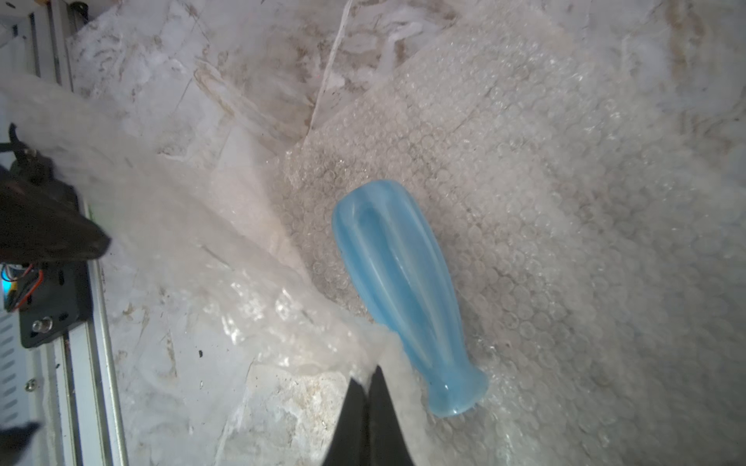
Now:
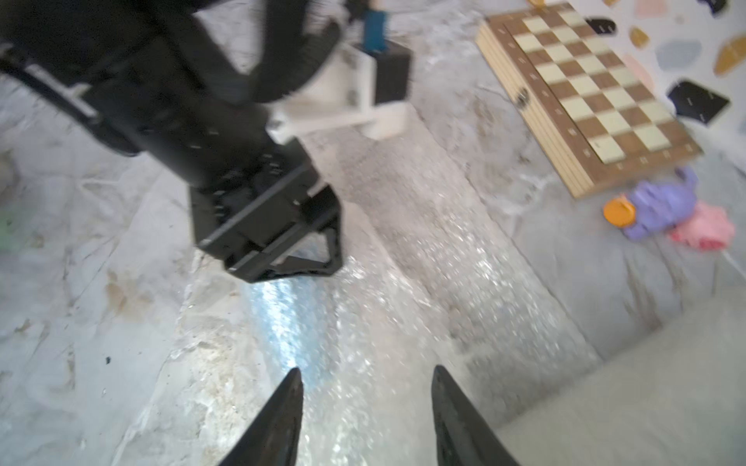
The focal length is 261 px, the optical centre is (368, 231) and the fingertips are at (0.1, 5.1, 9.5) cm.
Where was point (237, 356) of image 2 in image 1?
[323, 368]
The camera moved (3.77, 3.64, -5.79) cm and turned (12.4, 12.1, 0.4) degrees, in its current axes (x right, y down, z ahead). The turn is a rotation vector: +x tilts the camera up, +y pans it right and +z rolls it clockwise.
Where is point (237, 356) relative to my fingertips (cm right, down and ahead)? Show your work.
Same point in image 1: (323, 368)
Lens distortion: small
Without the rotation = (323, 368) rotated by (-12.4, -12.1, -0.4) degrees = (251, 465)
Disparity in y = 465 - 356 = 109 px
Pixels from centre = 465 - 231 = 234 px
Depth = (focal length * move down - pixels from centre * move ahead) / disparity = (261 * 3.64 - 234 * (-5.79)) / 109 = (950.04 - (-1354.86)) / 109 = 2304.9 / 109 = 21.1 cm
Right of the camera: about -10.5 cm
Down from the camera: about 9.4 cm
Offset = (right, down, depth) - fingertips = (-10.5, 9.4, 21.1) - (0.1, 5.1, 9.5) = (-10.6, 4.3, 11.6) cm
Between the fingers? no
